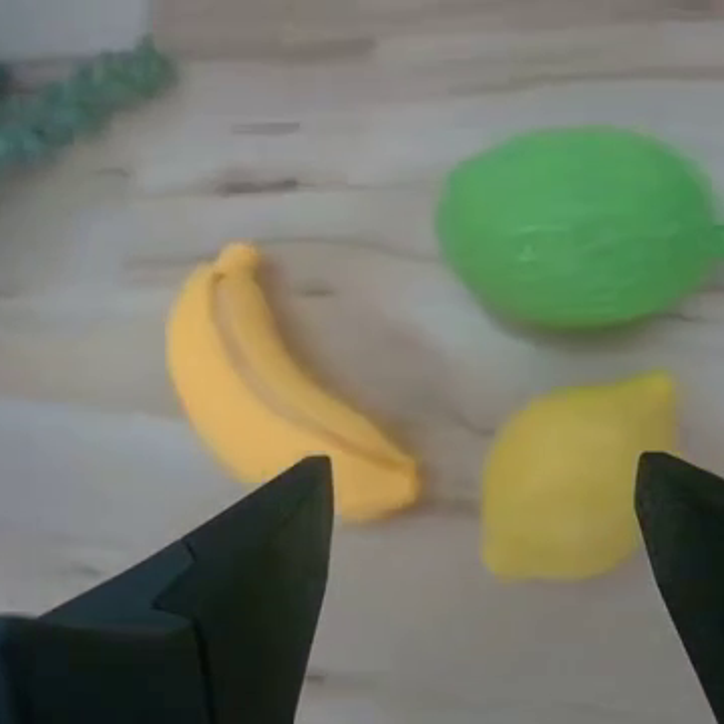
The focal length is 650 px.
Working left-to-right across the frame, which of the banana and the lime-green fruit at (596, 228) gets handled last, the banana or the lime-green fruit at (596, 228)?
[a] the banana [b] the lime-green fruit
[b]
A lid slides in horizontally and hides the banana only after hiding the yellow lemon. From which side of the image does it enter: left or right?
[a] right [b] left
[a]
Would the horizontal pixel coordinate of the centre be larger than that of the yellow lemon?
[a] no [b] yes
[a]
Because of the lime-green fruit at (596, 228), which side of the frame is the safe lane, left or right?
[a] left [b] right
[a]
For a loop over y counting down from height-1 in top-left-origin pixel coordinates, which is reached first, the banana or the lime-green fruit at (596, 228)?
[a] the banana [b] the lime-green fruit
[a]
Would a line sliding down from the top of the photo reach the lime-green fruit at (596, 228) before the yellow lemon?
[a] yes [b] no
[a]
